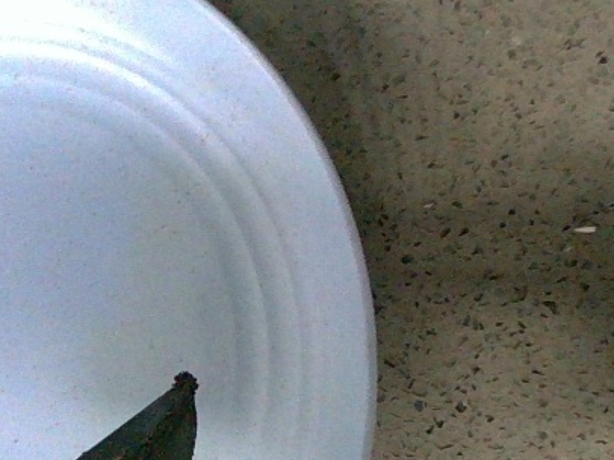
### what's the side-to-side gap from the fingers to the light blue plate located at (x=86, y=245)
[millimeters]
Something like 86 mm to the left.

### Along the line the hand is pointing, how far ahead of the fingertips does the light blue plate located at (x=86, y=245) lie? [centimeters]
Looks like 6 cm.

